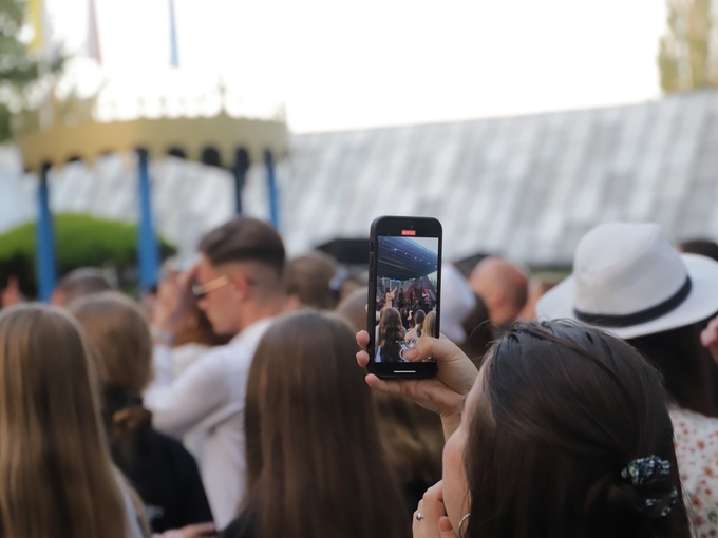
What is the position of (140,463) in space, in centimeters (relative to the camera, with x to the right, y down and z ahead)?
(-77, 68, 388)

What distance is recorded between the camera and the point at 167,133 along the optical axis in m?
11.5

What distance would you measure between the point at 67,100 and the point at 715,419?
10.4 m

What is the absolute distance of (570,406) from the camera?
1.59 meters

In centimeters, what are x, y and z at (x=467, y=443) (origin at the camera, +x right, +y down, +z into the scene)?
(17, 27, 170)

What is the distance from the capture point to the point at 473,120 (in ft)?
81.2

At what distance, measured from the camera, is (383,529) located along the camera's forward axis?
315 cm

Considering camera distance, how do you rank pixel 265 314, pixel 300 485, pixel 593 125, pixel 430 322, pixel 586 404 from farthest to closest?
pixel 593 125 > pixel 265 314 > pixel 300 485 > pixel 430 322 > pixel 586 404

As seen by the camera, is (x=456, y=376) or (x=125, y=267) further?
(x=125, y=267)

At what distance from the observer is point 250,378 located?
10.7 ft

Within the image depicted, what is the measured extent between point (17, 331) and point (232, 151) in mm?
8693

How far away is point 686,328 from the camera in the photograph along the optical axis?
10.3ft

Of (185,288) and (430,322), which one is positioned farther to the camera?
(185,288)

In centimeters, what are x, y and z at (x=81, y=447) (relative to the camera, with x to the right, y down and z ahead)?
(-79, 51, 317)

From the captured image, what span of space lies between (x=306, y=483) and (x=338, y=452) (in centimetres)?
13

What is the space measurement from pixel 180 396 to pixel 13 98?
3829 centimetres

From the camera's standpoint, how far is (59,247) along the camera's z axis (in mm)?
19559

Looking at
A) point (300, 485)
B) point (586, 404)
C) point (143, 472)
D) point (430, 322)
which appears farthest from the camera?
point (143, 472)

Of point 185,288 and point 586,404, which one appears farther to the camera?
point 185,288

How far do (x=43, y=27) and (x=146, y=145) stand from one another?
3171mm

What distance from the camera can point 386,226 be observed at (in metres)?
1.97

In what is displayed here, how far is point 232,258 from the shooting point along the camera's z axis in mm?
4713

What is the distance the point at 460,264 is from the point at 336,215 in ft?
54.1
